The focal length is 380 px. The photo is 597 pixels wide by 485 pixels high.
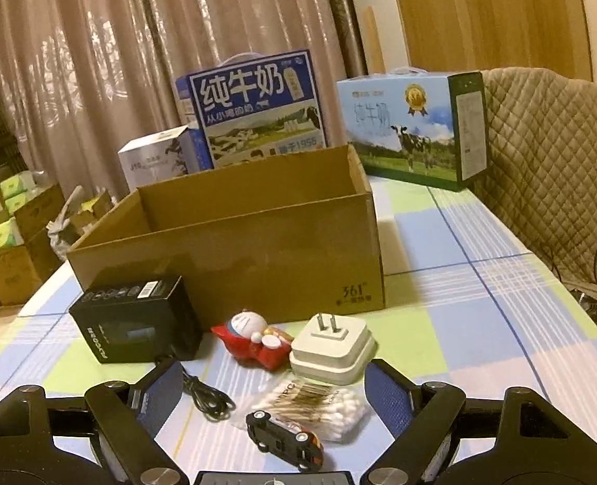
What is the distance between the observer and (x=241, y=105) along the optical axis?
607 millimetres

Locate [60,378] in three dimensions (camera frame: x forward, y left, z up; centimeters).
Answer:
(37.3, 27.7, -15.5)

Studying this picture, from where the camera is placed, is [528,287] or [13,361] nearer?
[528,287]

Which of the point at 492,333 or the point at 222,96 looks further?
the point at 222,96

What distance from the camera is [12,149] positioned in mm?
1715

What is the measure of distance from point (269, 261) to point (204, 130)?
12.66 inches

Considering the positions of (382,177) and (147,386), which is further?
(382,177)

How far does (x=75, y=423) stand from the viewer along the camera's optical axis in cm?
7.3

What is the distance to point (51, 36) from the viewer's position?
144.4 centimetres

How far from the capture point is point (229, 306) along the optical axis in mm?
398

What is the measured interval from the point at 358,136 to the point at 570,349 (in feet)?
1.959

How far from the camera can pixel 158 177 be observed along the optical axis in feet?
2.217

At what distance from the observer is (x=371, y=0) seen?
3.225 ft

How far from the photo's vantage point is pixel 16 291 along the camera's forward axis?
1177 millimetres

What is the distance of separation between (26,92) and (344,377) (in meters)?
2.178

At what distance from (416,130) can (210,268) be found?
1.519 feet

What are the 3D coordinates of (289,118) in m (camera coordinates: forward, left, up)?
(0.655, 0.013, 0.217)
